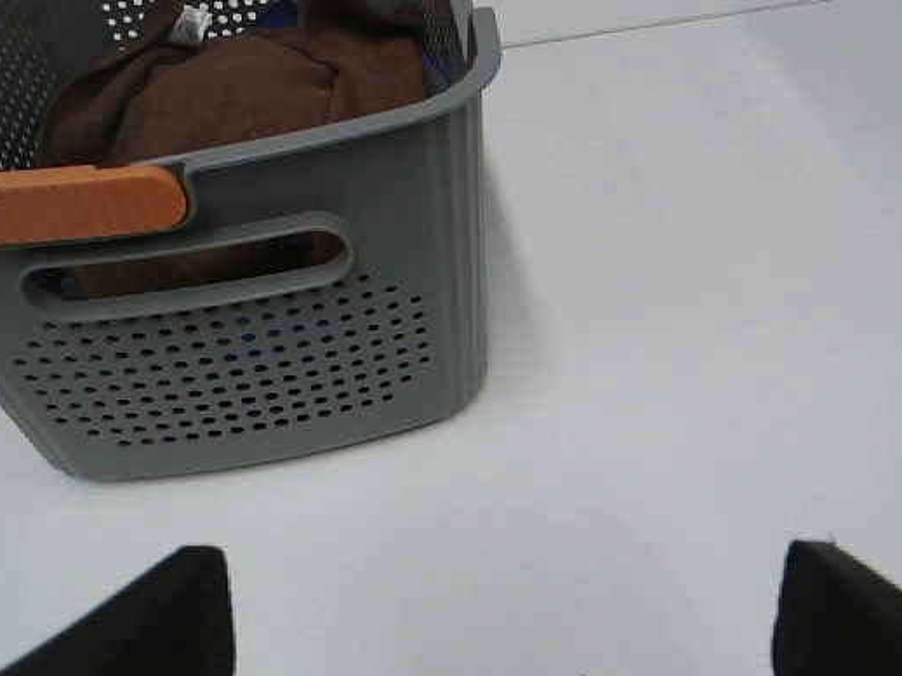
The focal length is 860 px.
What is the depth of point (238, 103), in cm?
41.3
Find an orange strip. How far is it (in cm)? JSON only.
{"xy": [79, 200], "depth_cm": 28.0}
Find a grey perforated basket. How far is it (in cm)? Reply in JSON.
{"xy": [353, 348], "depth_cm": 38.4}
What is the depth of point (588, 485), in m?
0.428
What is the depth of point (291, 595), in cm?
39.3
